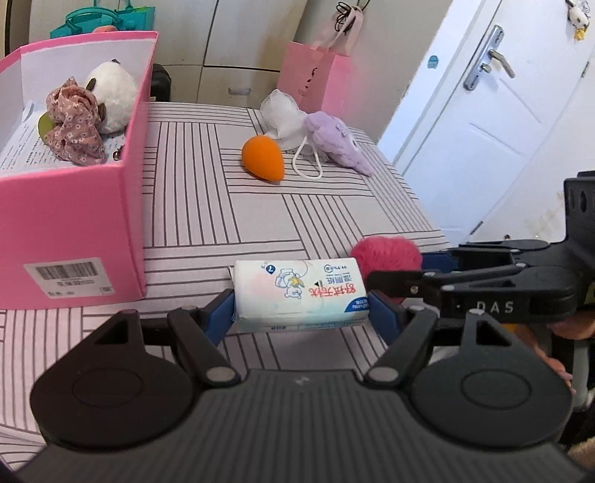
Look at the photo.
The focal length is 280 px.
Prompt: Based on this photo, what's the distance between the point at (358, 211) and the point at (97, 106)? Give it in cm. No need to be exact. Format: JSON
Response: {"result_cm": 31}

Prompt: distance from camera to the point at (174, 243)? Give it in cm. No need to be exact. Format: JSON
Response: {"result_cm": 20}

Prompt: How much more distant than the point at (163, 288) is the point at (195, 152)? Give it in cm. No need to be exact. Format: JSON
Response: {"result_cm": 11}

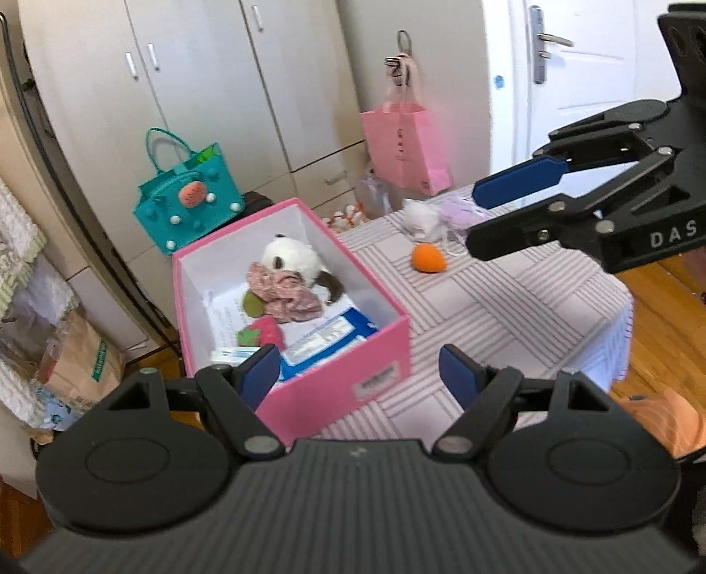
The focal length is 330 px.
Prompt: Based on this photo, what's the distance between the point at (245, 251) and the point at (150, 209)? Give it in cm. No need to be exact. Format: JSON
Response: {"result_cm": 51}

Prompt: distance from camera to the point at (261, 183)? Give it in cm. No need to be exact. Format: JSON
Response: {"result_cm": 115}

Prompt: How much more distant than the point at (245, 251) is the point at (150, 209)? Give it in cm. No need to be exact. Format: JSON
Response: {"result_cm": 29}

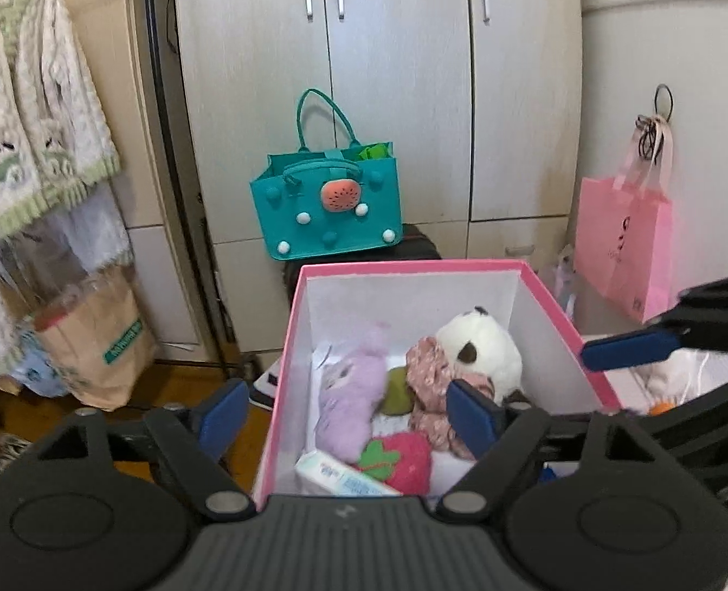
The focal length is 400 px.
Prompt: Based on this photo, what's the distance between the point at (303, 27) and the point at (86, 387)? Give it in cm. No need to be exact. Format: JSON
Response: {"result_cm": 109}

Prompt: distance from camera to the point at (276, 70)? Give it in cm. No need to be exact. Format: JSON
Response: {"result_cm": 83}

